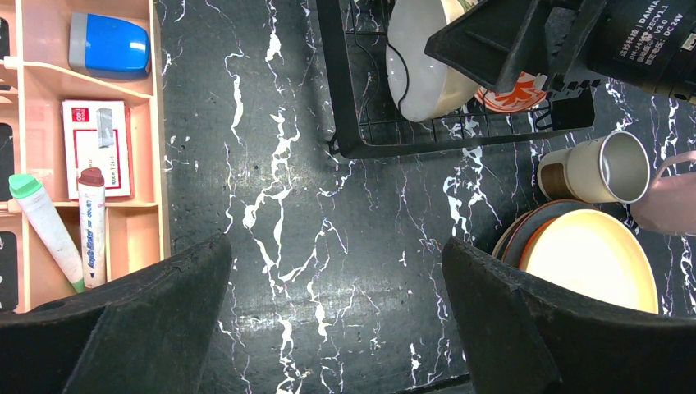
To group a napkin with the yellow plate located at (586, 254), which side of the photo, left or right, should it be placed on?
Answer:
right
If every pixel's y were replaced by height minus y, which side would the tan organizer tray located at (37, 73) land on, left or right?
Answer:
left
